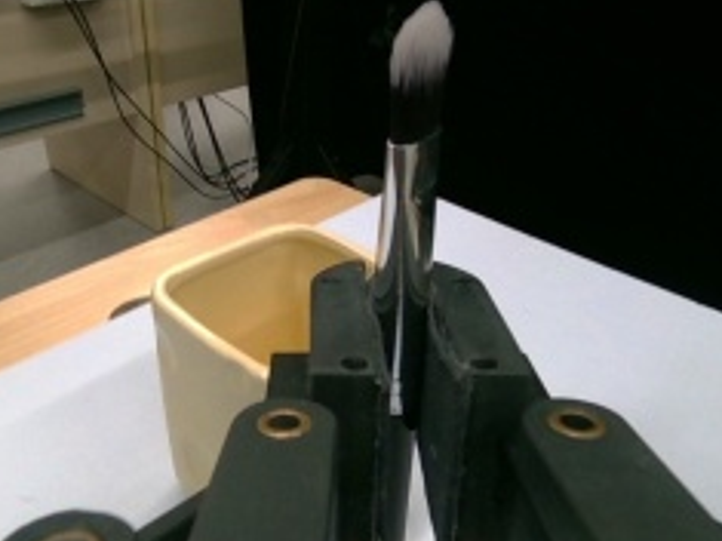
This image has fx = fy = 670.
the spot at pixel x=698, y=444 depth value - 34 cm
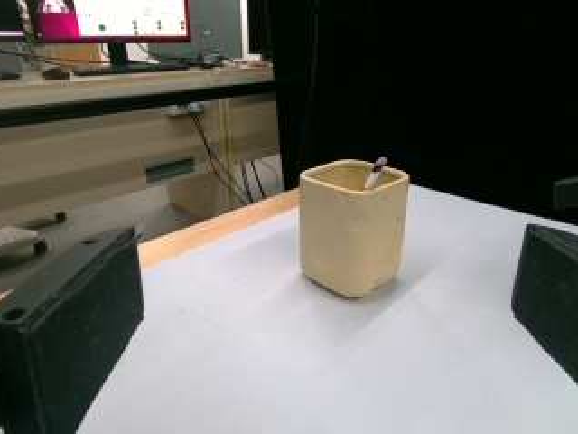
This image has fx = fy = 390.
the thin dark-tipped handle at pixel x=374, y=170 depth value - 31 cm
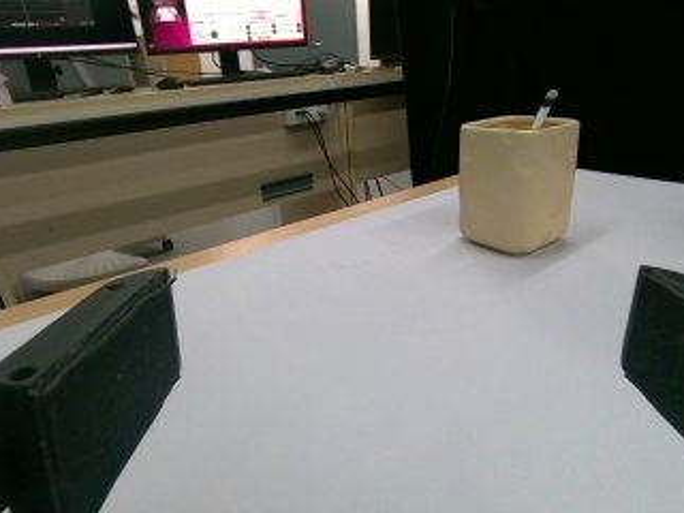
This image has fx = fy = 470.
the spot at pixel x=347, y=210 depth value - 64 cm
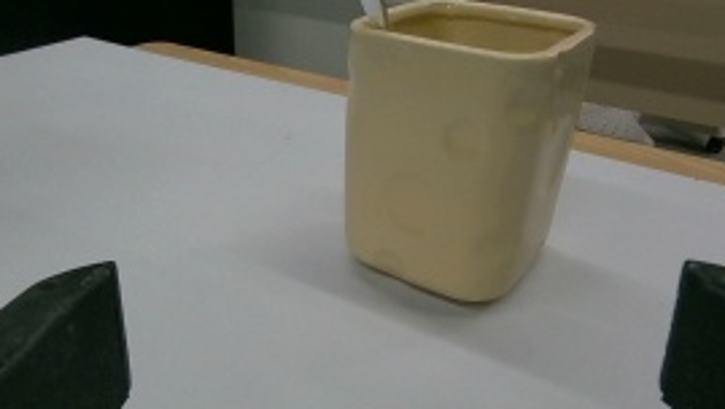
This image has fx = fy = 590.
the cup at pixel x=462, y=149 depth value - 21 cm
